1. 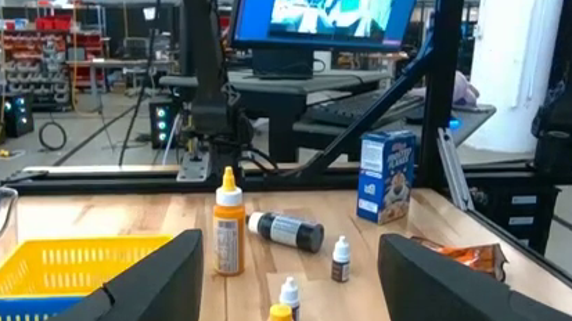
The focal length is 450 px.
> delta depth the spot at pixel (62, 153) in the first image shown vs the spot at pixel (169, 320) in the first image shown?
Approximately 2726 millimeters.
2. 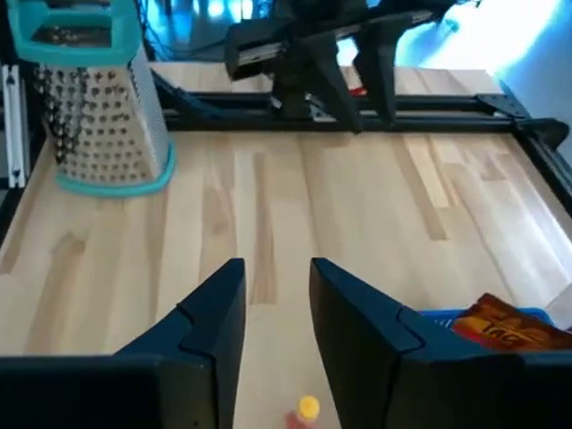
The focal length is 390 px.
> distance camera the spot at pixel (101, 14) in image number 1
Approximately 3633 millimeters.
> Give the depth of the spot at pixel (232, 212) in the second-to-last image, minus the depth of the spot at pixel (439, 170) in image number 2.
-132 millimeters.
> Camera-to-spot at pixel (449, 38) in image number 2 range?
Approximately 2732 millimeters.
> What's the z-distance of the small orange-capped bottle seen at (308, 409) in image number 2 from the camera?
Approximately 303 millimeters.
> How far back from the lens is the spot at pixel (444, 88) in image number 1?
Approximately 757 millimeters.
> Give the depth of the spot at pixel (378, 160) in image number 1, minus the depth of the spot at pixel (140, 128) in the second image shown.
142 millimeters.
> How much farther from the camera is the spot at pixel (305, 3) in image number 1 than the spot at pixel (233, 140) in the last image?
195 millimeters.
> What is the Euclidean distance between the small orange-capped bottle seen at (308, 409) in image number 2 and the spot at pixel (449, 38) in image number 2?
Approximately 2983 millimeters.
